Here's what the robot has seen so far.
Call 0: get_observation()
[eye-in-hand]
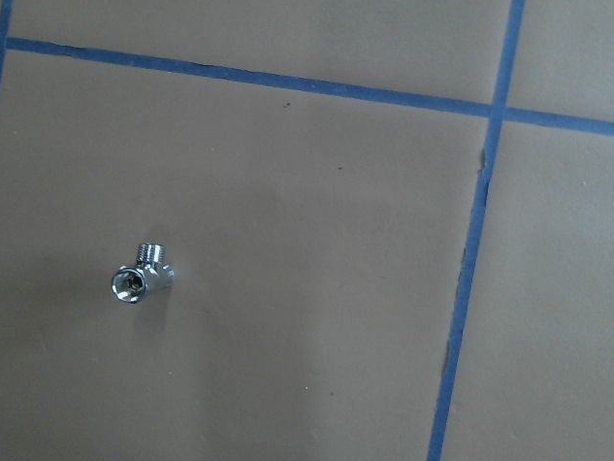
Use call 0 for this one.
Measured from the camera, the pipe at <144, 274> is 12.1 inches away.
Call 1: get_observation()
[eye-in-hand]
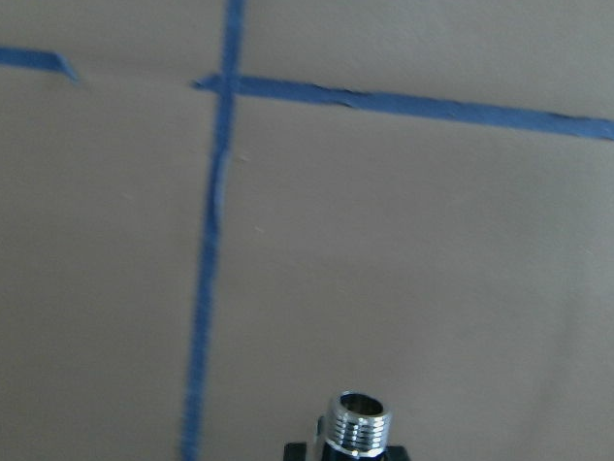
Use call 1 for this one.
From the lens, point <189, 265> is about 9.1 inches away.
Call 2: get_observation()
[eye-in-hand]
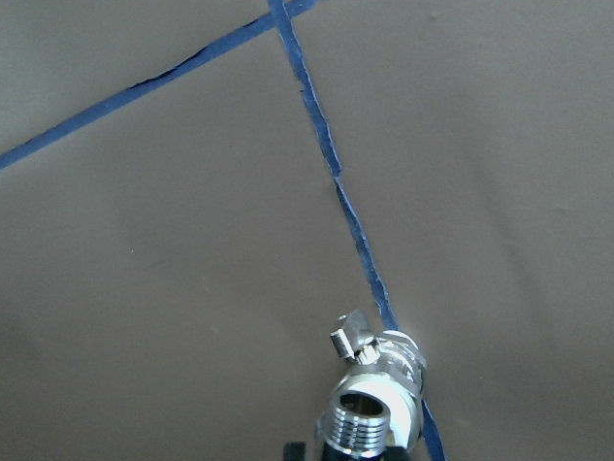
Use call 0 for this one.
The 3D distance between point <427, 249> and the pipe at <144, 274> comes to 8.3 inches.
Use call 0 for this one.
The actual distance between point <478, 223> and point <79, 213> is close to 12.6 inches.
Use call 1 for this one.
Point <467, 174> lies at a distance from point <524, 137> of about 1.3 inches.
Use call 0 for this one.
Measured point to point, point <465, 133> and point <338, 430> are 10.0 inches apart.
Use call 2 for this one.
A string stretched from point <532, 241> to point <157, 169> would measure 9.3 inches.
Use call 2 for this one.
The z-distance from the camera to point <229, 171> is 11.3 inches.
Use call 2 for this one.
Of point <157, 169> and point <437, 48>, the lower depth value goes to point <437, 48>.
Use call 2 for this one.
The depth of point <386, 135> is 10.2 inches.
